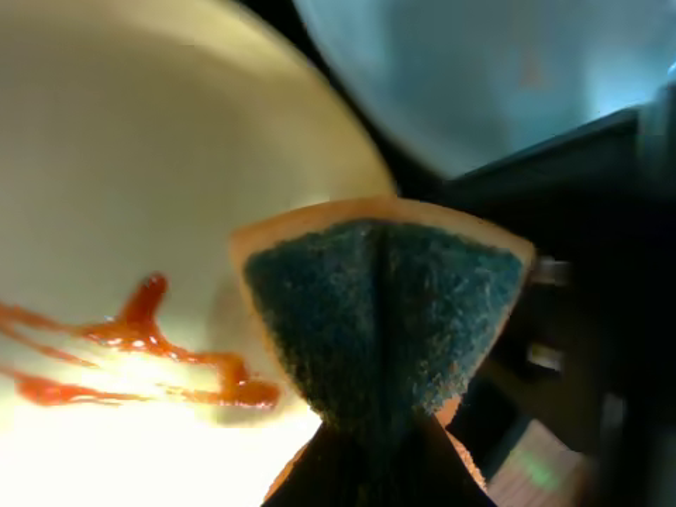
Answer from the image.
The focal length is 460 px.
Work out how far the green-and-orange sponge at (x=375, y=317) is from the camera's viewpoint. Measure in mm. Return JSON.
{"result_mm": 80}
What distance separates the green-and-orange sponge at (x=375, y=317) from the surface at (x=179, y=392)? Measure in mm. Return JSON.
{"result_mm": 70}
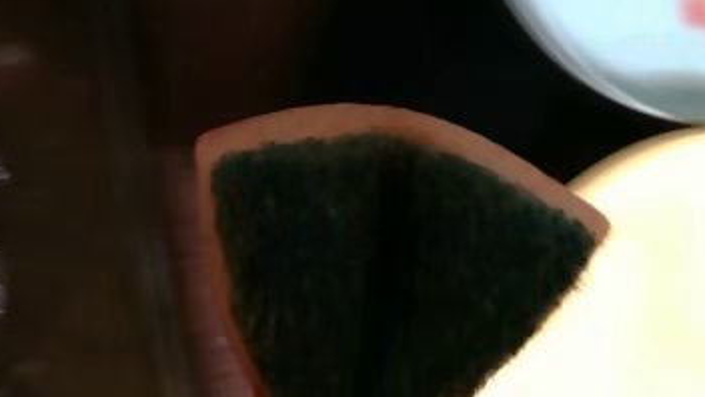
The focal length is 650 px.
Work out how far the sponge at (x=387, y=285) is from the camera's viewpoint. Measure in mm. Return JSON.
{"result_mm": 78}
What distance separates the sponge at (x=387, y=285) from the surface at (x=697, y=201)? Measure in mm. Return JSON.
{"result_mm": 187}
